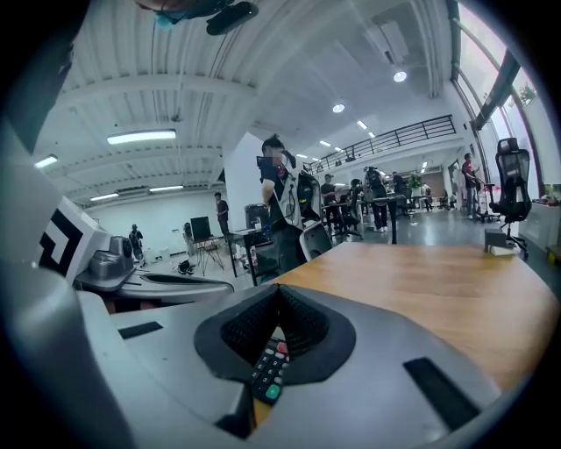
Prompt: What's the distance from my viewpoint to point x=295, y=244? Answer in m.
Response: About 1.03 meters from the camera.

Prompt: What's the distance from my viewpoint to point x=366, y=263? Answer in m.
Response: About 0.52 meters from the camera.

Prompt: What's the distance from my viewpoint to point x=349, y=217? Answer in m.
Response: About 2.28 meters from the camera.

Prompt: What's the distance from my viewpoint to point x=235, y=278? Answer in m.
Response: About 2.21 meters from the camera.

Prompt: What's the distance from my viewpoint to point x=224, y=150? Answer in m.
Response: About 2.77 meters from the camera.

